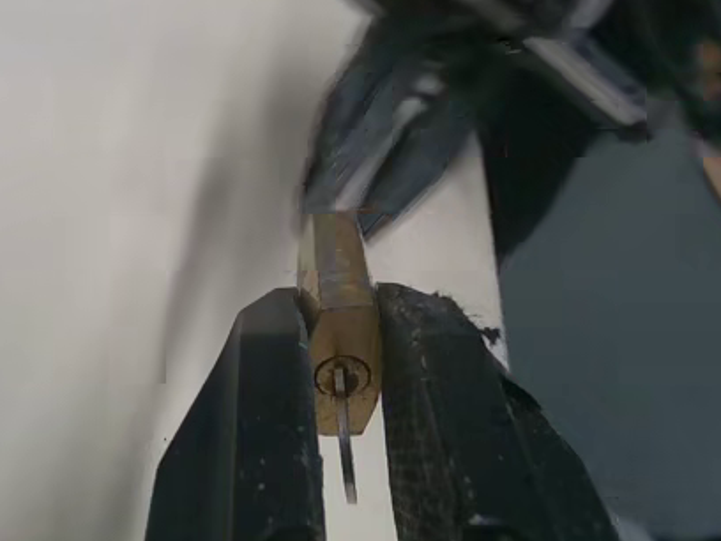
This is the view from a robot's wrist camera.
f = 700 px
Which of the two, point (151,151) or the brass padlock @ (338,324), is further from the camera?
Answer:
Point (151,151) is more distant.
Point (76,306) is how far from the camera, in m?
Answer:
Point (76,306) sits about 0.20 m away.
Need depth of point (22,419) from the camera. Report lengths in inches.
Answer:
Its depth is about 7 in.
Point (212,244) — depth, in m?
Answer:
0.24 m or so.
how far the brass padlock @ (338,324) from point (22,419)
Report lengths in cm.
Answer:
That's roughly 12 cm.
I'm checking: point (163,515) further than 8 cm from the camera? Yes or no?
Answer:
no
